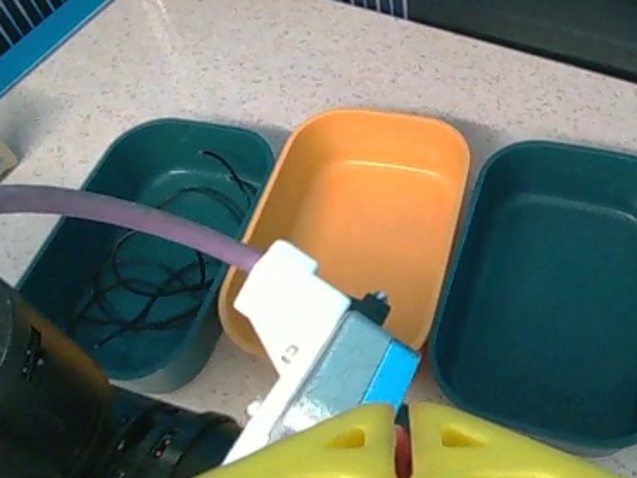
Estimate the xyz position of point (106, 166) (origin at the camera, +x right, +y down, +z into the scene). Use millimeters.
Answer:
(-191, -67, 635)

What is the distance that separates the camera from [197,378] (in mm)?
566

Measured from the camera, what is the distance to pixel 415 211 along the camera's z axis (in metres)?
0.611

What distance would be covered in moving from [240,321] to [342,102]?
11.24 inches

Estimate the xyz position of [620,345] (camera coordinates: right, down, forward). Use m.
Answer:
(0.233, 0.083, 0.506)

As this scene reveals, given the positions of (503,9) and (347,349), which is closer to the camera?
(347,349)

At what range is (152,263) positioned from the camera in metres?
0.635

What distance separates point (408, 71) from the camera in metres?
0.720

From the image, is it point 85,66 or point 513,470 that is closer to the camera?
point 513,470

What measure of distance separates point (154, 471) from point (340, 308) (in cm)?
10.1

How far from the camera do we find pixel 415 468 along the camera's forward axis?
7.2 centimetres

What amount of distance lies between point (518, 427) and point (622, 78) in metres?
0.412

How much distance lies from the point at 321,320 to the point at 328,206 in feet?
1.492

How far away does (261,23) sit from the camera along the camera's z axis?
808 millimetres

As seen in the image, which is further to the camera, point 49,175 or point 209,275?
point 49,175

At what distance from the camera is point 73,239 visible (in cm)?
61.0

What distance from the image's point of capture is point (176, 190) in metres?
0.677

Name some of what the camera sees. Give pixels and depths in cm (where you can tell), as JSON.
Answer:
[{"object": "teal tray", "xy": [159, 149], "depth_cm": 66.7}, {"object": "black cable", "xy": [142, 283]}]
